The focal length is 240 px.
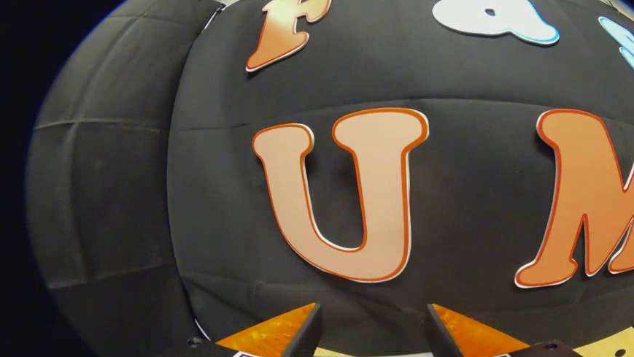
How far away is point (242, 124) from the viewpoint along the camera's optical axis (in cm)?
50.8

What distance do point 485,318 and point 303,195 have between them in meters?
0.444

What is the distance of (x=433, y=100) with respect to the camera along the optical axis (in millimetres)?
306

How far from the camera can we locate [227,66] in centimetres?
55.3

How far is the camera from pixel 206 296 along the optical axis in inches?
22.21

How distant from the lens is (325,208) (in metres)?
0.414

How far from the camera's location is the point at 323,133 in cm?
40.5

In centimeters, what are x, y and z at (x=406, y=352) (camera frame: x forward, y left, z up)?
(36.0, -17.3, -44.8)

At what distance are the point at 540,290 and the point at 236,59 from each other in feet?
2.998

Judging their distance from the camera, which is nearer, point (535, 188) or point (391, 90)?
point (535, 188)

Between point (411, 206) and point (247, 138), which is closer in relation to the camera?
point (411, 206)

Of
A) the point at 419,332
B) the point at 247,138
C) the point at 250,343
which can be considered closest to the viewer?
the point at 250,343

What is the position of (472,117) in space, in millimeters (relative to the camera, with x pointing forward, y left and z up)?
(276, -220, 110)

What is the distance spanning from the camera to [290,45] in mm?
457

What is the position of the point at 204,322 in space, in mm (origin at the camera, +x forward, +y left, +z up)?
(567, 410, -504)

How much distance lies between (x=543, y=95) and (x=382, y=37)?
30.8 cm

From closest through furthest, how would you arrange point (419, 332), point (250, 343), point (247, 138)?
point (250, 343), point (419, 332), point (247, 138)

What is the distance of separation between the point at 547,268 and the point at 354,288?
362 millimetres

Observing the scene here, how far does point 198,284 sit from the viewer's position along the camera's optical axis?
56.2 centimetres

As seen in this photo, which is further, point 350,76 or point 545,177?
point 350,76

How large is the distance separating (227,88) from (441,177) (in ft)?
1.801

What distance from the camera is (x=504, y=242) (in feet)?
0.838
